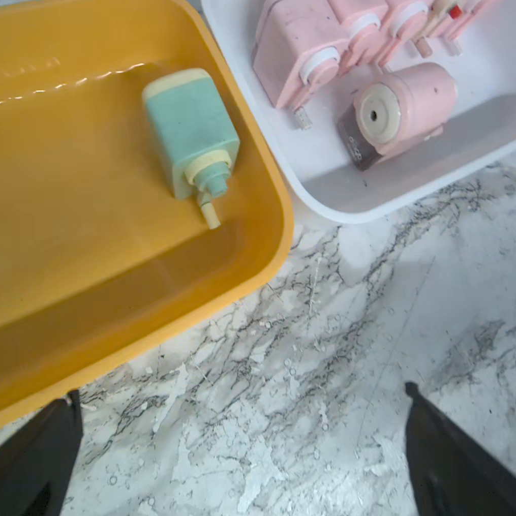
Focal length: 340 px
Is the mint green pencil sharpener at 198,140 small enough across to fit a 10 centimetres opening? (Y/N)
Y.
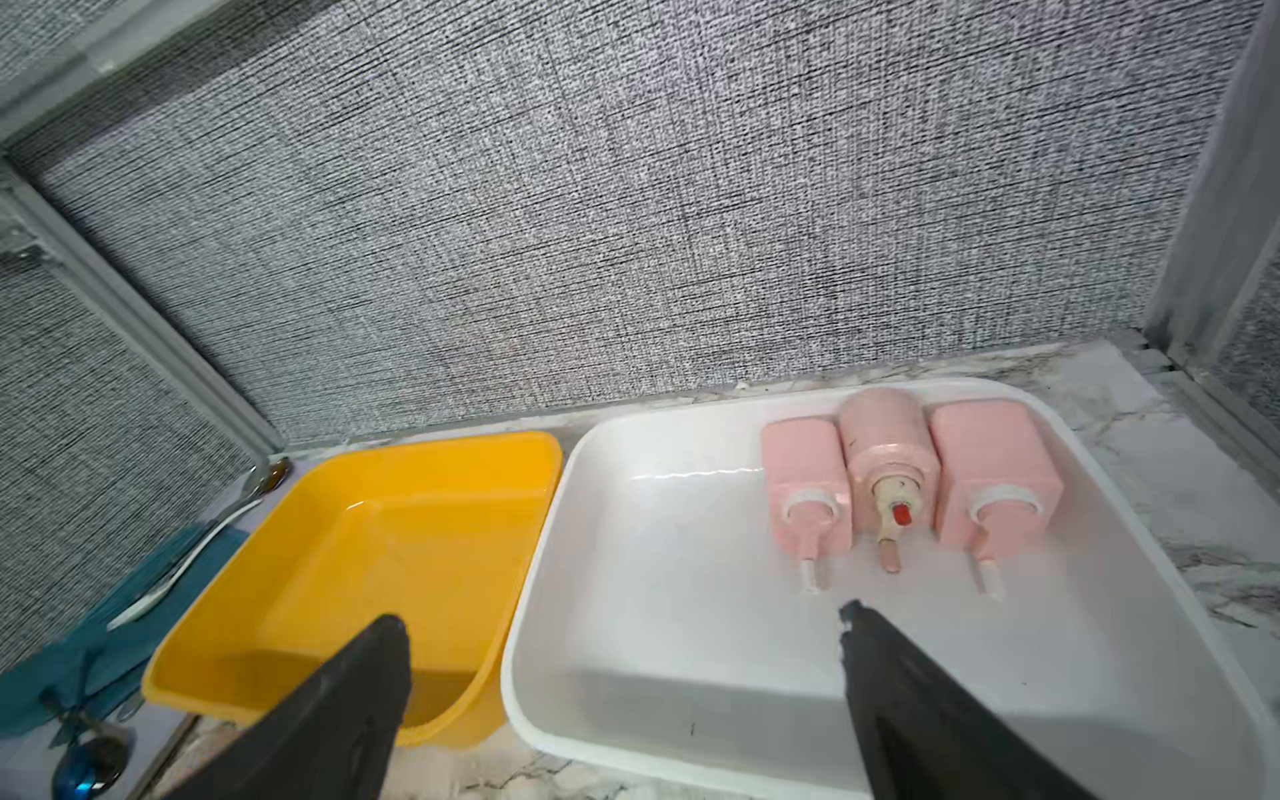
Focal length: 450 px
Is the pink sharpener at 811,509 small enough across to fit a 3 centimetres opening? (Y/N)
N.
